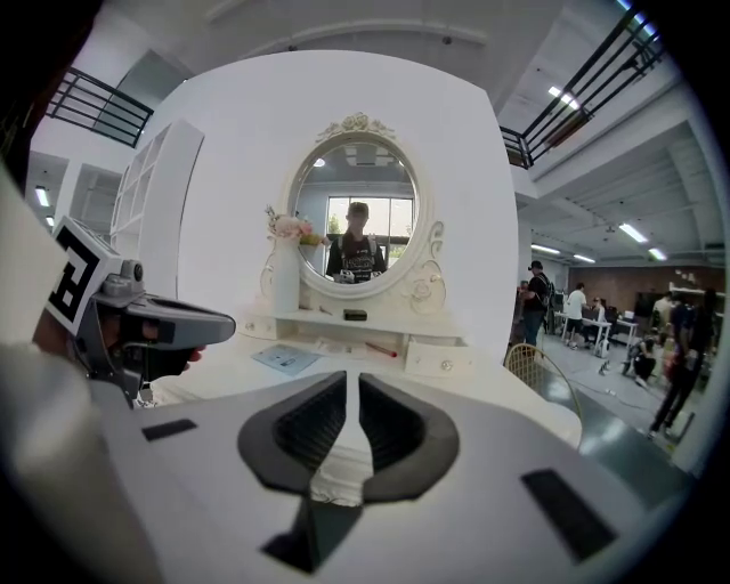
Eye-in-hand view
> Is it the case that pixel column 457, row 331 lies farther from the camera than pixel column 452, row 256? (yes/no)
no
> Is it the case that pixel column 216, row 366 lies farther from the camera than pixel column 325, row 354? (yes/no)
no
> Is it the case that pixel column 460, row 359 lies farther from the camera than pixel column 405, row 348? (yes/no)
no
